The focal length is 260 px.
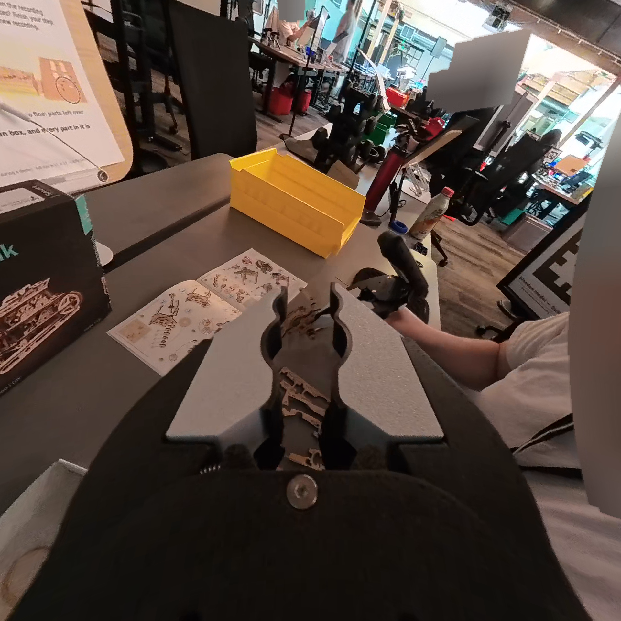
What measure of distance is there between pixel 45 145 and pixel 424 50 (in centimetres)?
675.8

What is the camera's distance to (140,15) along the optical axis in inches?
67.23

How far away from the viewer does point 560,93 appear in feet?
14.707

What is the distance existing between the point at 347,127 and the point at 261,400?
4.130 ft

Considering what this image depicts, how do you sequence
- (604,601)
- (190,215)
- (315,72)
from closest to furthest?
(604,601) < (190,215) < (315,72)

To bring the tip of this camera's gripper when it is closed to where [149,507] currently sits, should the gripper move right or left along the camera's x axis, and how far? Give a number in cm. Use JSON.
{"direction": "left", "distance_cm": 2.9}

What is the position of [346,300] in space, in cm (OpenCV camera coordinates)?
(1.6, -0.4, 11.7)

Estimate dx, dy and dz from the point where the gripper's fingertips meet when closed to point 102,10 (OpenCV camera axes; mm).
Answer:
(-1289, -1840, 1460)

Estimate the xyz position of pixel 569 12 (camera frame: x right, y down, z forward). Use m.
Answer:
(3.889, -4.478, 3.919)

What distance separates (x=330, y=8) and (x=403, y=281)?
6343 millimetres

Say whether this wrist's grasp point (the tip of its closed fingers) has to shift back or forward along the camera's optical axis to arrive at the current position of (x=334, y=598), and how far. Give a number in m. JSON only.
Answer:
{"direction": "back", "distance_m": 0.114}

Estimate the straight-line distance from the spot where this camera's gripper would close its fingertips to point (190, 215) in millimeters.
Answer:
507

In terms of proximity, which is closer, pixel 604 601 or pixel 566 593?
pixel 566 593

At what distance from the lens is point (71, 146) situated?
287 mm

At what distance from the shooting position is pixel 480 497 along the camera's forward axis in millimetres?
52

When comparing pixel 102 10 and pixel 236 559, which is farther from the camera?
pixel 102 10

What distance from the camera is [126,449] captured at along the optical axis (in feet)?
0.201

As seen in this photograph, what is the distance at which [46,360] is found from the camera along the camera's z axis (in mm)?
284

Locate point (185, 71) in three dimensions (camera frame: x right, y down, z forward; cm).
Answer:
(-37.0, -70.4, 76.9)

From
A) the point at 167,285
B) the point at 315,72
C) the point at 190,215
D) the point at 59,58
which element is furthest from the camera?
the point at 315,72

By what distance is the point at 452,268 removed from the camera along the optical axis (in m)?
2.546

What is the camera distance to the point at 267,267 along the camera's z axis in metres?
0.522

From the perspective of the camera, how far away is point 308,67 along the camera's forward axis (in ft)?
11.754

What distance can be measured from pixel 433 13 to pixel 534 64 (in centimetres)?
194.0

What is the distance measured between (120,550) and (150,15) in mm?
3159

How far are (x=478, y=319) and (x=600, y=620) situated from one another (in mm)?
2158
